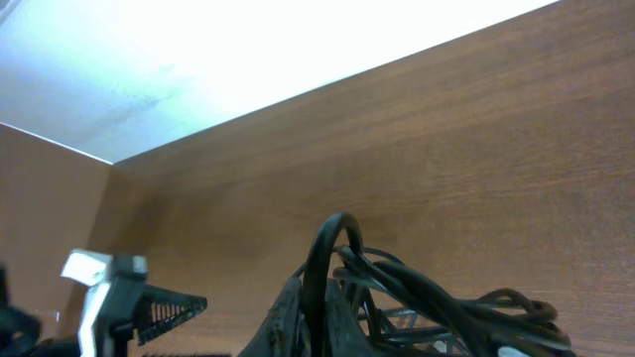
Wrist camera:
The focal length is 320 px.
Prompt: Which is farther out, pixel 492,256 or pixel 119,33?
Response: pixel 119,33

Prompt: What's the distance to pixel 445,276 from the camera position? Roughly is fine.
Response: 36 centimetres

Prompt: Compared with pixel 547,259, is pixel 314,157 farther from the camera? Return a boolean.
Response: true

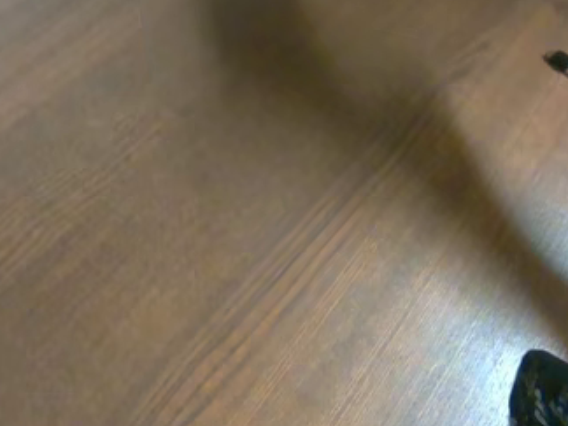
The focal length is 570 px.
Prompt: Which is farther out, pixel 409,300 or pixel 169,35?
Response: pixel 169,35

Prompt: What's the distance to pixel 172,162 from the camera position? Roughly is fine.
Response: 46 centimetres

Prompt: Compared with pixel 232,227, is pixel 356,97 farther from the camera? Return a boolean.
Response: true

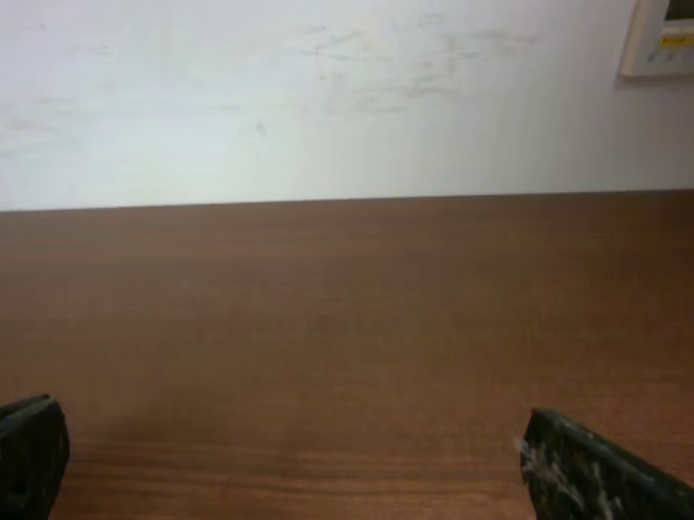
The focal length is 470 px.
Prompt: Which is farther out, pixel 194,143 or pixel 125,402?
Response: pixel 194,143

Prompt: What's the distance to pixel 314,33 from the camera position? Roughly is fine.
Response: 53 centimetres

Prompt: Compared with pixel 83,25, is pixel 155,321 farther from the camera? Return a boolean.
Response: false

